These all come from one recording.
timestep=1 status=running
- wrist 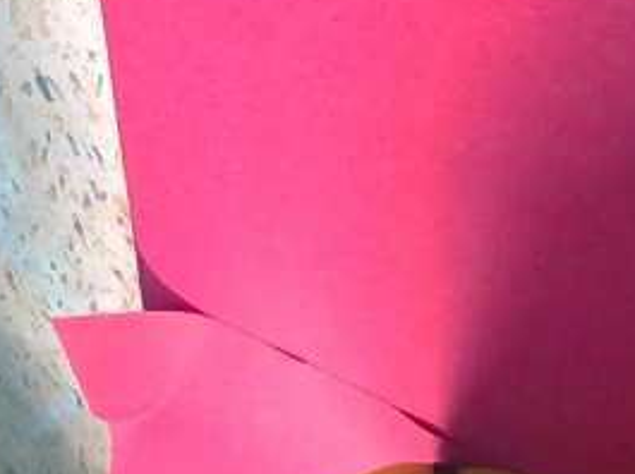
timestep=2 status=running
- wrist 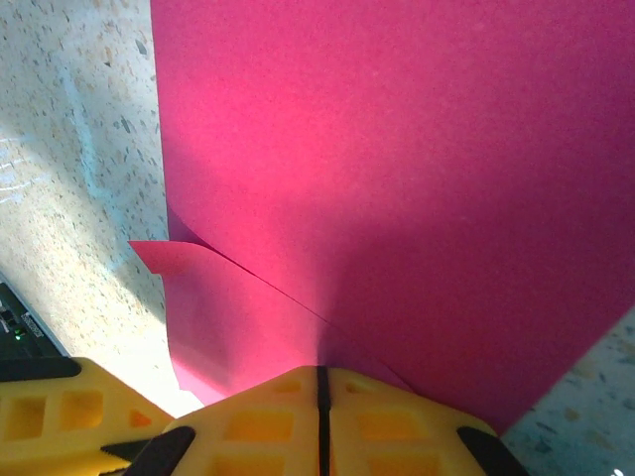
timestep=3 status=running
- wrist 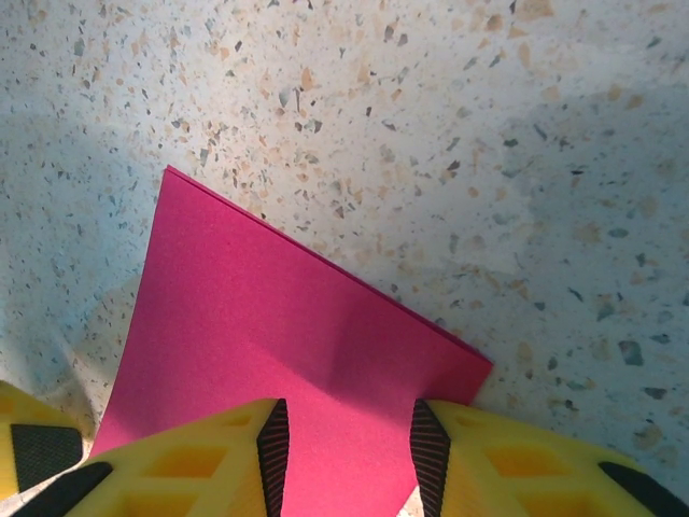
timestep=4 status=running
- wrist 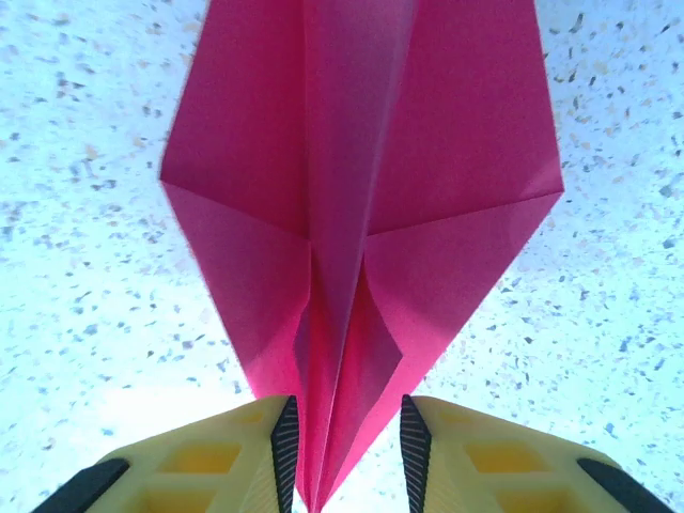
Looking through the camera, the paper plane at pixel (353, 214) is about 8.8 centimeters away.
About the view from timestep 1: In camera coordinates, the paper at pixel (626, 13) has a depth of 6.0 centimeters.
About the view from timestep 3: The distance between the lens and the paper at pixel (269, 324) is 10.7 centimeters.
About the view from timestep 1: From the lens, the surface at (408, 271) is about 8.8 centimeters away.
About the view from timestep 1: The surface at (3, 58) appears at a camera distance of 14.4 centimeters.
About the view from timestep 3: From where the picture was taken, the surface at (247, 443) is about 6.8 centimeters away.
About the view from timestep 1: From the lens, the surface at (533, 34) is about 6.6 centimeters away.
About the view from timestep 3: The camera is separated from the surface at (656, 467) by 7.4 centimeters.
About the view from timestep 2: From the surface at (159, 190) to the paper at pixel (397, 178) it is 7.9 centimeters.
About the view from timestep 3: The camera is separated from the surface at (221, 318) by 11.4 centimeters.
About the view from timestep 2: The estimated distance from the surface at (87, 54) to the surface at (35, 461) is 10.8 centimeters.
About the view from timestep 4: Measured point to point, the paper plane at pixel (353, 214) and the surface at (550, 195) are 4.8 centimeters apart.
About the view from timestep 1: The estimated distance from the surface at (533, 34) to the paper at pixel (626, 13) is 0.8 centimeters.
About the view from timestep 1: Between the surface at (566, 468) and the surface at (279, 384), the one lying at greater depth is the surface at (279, 384).
